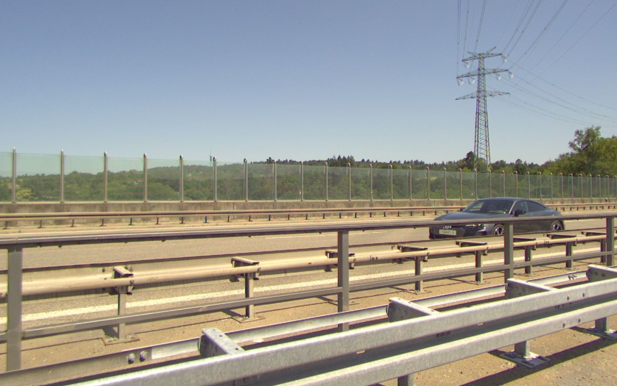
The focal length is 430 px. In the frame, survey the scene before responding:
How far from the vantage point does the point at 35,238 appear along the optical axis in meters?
9.05

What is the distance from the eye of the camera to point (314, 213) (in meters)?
28.4

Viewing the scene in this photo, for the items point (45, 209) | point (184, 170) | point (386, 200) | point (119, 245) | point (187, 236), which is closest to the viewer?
point (45, 209)

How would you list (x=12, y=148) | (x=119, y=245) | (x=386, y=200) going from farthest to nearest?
1. (x=386, y=200)
2. (x=12, y=148)
3. (x=119, y=245)

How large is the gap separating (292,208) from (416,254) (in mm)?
20095

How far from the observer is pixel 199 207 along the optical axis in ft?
79.4

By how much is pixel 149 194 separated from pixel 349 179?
13846 millimetres

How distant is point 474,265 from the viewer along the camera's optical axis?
842 cm

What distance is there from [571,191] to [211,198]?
4094 centimetres

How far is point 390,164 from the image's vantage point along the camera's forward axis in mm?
32829

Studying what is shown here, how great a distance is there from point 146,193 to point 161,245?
11.9 metres

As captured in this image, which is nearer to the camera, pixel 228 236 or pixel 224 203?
pixel 228 236

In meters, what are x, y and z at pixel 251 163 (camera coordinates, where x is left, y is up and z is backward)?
(3.42, 1.73, -25.83)

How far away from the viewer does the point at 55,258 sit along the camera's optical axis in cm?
953

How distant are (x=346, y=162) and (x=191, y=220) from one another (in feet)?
41.0

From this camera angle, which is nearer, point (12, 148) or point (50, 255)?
point (50, 255)

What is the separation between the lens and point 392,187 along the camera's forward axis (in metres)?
32.9

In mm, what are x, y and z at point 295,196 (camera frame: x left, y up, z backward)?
(849, -221, -28076)

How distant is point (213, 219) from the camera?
76.5ft

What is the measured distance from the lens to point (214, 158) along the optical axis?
25.0 metres

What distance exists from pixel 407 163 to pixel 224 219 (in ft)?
55.0

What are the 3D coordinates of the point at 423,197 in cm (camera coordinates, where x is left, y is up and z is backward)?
(-902, -31, -3477)

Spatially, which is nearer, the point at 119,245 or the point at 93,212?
the point at 93,212
